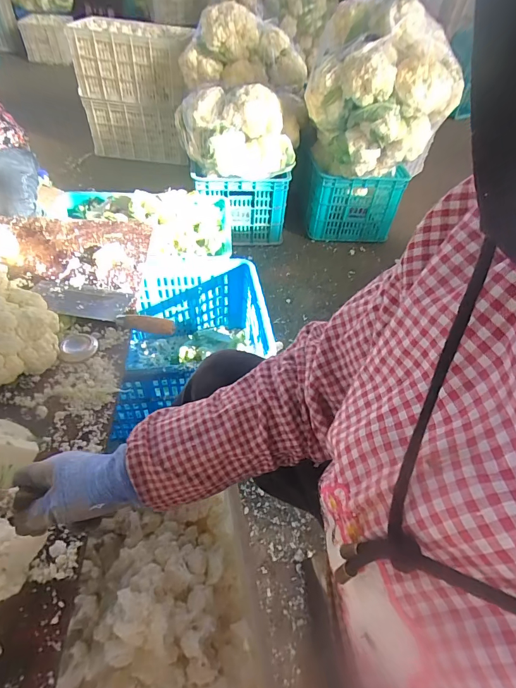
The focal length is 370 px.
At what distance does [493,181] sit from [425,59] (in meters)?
1.186

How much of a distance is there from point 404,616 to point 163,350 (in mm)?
953

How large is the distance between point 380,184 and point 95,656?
1433mm

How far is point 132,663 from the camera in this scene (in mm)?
428

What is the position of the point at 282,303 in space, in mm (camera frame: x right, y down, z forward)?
(82, -138, 1250)

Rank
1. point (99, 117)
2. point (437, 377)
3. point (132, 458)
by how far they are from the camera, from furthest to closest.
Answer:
point (99, 117), point (132, 458), point (437, 377)

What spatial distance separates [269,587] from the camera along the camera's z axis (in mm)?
694

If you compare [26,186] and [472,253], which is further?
[26,186]

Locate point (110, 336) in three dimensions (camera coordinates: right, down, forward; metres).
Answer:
(-0.253, -0.014, 0.633)

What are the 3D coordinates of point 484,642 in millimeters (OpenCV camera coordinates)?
(86, 113, 139)

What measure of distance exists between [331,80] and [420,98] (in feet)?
0.828

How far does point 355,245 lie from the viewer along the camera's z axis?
150.2 cm

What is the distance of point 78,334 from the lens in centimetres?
62.2

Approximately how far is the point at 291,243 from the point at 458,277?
1315 millimetres

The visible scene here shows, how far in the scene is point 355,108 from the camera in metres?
1.065

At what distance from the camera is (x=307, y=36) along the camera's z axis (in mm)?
2280

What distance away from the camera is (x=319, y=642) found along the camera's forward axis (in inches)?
25.05

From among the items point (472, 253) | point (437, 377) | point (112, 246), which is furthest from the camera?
point (112, 246)

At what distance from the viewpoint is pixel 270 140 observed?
1.175 m

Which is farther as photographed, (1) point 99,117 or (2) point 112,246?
(1) point 99,117

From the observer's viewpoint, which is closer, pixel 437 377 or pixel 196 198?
pixel 437 377

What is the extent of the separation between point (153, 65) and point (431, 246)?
158.3cm

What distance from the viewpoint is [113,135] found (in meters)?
1.615
